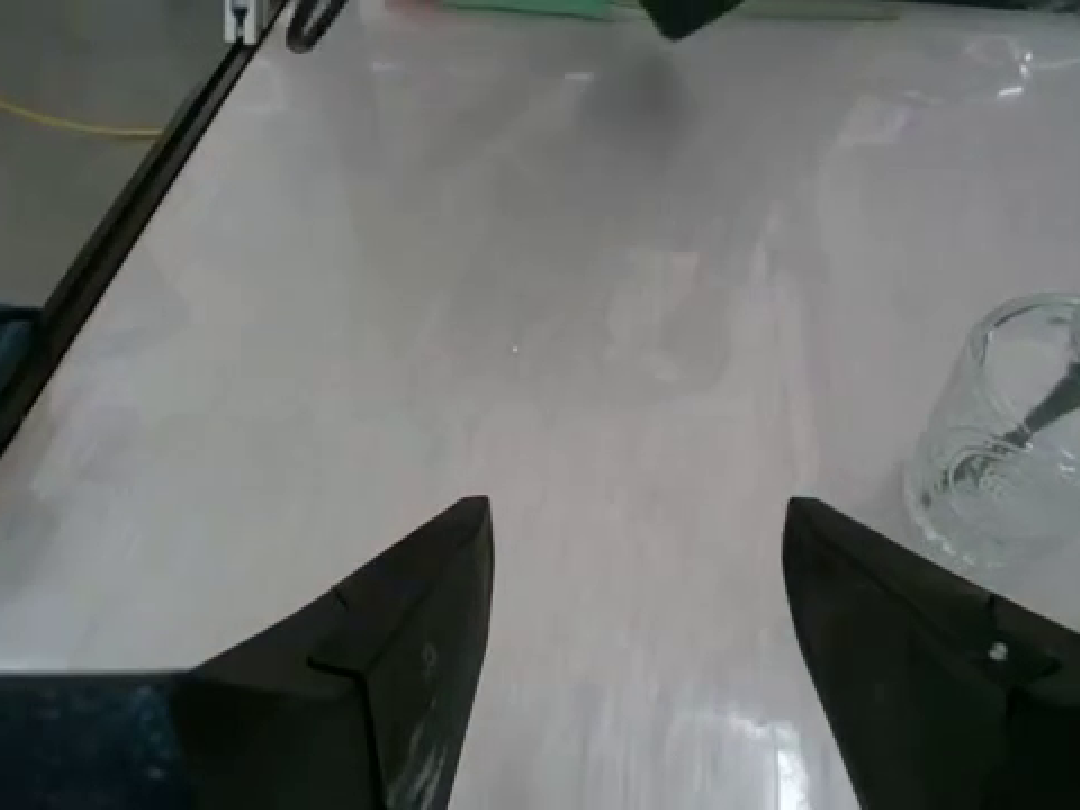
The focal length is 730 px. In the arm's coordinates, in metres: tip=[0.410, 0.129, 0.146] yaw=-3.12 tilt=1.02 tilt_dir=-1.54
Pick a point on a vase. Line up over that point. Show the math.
Vase: at (1060, 428)
Spot straight below the gripper: (610, 756)
Gap right in the image ≈ 0.110 m
Gap up in the image ≈ 0.055 m
Image right, in the arm's axes = (cos(yaw), sin(yaw)) = (cos(-3.12), sin(-3.12)) = (-1.000, -0.022)
Image up, in the arm's axes = (-sin(yaw), cos(yaw)) = (0.022, -1.000)
Move = gap right · image right + gap up · image up = 0.110 · (-1.000, -0.022) + 0.055 · (0.022, -1.000) = (-0.109, -0.057) m
Goal = tip + move = (0.410, 0.129) + (-0.109, -0.057) = (0.301, 0.072) m
Length of the move = √((-0.109)² + (-0.057)²) = 0.123 m
Lined up already (within 0.02 m)? 0.123 ≥ 0.02, so no
